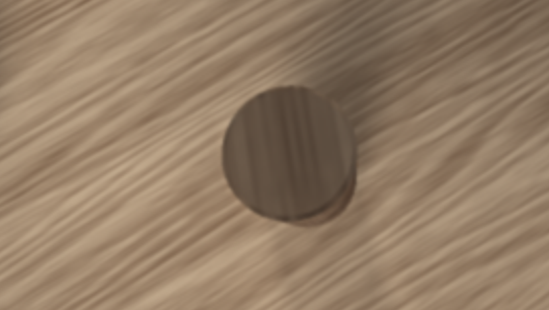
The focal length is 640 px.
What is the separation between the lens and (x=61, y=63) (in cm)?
15.9

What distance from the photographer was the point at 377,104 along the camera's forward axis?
0.487 feet

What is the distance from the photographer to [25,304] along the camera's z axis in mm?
152

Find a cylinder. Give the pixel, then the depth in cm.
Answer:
[292, 157], 10.2 cm

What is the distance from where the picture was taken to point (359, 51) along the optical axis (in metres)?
0.151
